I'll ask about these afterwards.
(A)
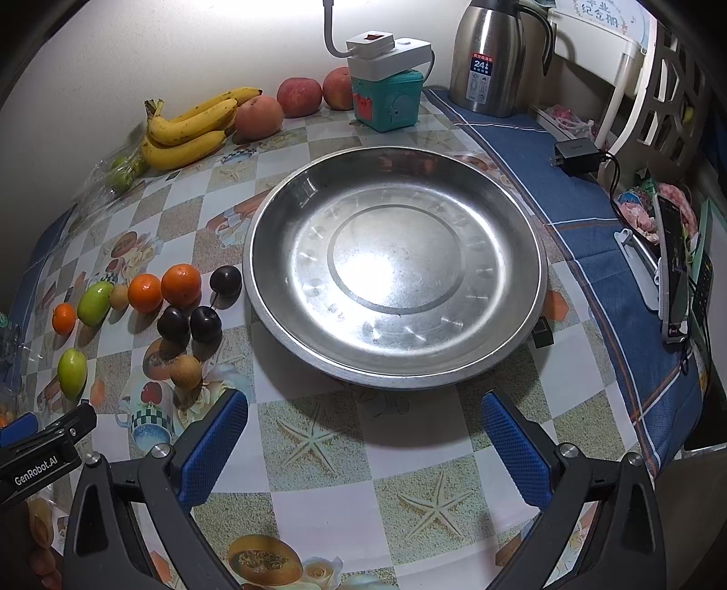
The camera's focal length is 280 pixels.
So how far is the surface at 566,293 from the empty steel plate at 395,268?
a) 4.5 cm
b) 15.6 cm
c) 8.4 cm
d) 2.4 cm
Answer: b
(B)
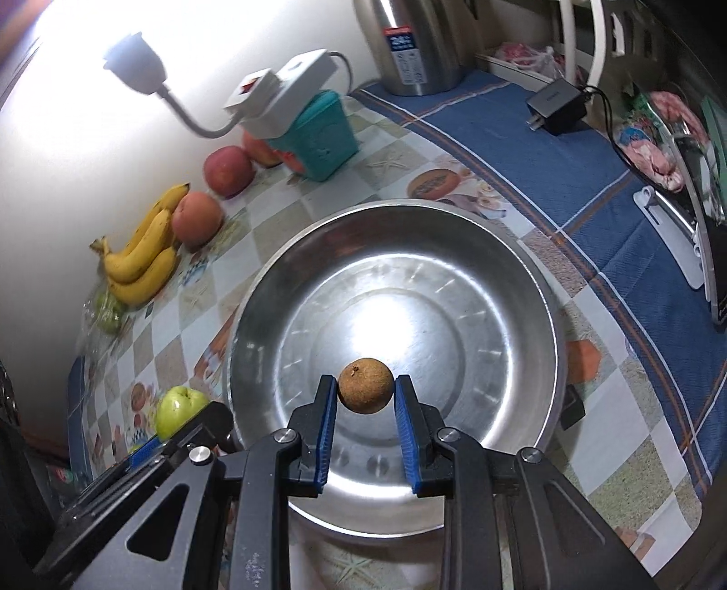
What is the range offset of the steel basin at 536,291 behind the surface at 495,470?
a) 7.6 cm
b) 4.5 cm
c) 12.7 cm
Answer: a
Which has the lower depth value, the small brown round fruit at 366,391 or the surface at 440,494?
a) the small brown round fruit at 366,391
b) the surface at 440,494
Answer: b
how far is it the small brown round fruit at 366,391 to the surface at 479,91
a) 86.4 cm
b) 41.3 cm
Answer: b
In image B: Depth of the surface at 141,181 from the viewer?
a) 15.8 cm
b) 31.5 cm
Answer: b
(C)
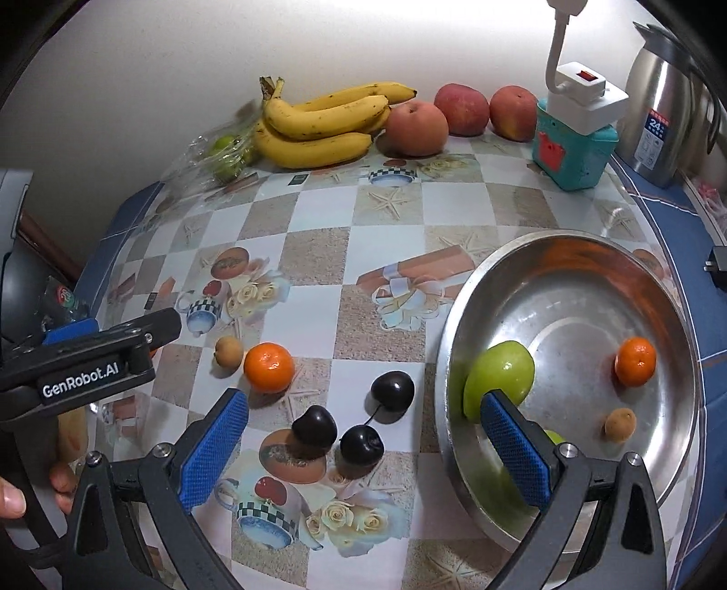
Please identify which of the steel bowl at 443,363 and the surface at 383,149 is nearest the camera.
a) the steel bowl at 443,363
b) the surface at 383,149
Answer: a
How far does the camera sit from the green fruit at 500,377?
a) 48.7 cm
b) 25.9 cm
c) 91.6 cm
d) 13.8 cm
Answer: d
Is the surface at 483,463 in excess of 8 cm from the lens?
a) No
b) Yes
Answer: b
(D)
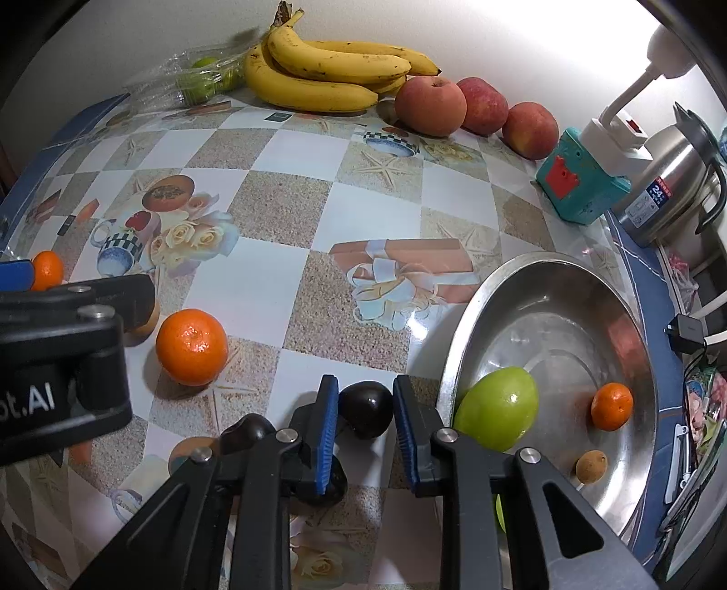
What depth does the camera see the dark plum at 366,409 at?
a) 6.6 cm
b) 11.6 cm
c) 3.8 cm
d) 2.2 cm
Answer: b
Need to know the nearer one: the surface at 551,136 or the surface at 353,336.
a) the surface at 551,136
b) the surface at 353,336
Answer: b
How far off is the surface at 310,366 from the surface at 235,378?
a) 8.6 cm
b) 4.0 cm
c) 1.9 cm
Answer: b
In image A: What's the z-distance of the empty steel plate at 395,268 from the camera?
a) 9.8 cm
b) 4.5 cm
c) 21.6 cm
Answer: c
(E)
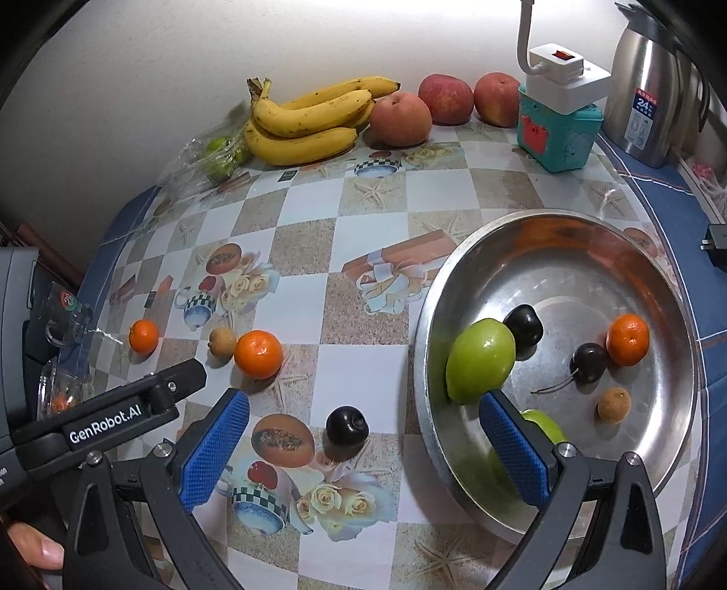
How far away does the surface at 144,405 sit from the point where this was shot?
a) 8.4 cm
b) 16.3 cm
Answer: a
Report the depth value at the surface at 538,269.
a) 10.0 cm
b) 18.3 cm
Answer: b
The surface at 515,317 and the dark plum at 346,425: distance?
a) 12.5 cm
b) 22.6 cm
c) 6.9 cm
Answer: a
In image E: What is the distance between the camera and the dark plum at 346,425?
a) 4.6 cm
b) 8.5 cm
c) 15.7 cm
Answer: c
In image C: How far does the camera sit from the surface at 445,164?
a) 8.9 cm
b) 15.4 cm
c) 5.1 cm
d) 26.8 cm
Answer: d
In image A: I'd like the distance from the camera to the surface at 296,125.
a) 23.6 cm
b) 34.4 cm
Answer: b
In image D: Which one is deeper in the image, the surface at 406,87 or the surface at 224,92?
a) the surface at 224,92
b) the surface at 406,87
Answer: a
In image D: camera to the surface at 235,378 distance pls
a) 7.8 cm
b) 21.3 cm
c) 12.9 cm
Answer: c
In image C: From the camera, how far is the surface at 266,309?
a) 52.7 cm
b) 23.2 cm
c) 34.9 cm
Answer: b
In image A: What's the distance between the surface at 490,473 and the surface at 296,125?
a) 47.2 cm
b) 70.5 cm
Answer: a
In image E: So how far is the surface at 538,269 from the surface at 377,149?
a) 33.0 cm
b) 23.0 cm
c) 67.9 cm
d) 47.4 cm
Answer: b
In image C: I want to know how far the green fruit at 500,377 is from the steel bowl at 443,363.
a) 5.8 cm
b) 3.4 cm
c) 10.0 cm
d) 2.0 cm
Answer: b
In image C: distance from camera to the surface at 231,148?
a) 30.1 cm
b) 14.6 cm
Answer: a
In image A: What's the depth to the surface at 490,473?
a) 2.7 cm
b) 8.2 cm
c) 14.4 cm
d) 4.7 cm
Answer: c
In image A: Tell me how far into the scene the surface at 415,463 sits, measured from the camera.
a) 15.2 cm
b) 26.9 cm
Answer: a
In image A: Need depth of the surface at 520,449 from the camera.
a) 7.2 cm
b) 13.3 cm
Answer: a
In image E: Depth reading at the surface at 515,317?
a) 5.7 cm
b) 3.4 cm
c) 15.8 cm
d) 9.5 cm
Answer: c
